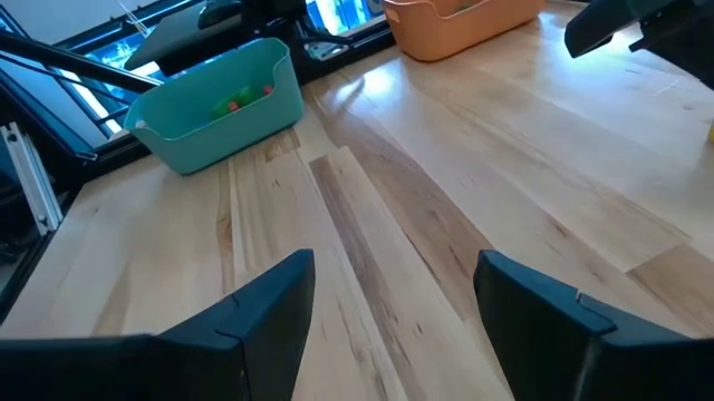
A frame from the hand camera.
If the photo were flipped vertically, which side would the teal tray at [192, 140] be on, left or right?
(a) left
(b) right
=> (a) left
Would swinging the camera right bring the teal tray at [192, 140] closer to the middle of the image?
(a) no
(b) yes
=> (a) no
